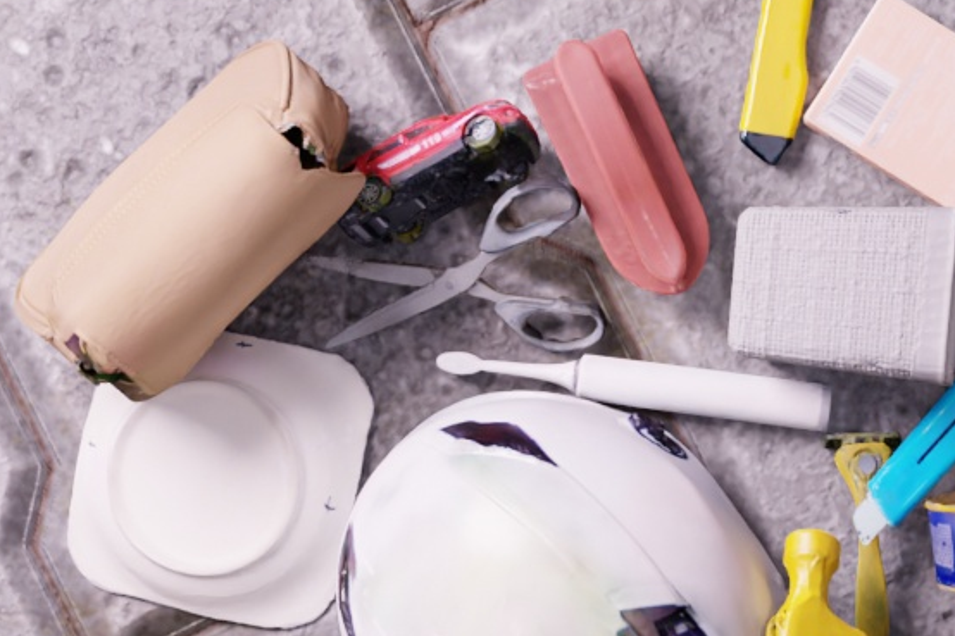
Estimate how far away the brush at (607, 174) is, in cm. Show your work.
Edge pixels: (567, 42), (681, 292)
Actual span across the view: about 15.0 cm
Apparent span = sqrt((681 - 567)^2 + (292 - 42)^2) = 275 px
Focal length: about 1580 px
Depth = focal length * actual span / apparent span = 1580 * 15.0 / 275 = 86.2 cm
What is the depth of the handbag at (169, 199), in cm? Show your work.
Edge pixels: (331, 87), (66, 357)
Actual span across the view: about 20.1 cm
Apparent span = sqrt((331 - 66)^2 + (357 - 87)^2) = 378 px
Depth = focal length * actual span / apparent span = 1580 * 20.1 / 378 = 84.0 cm
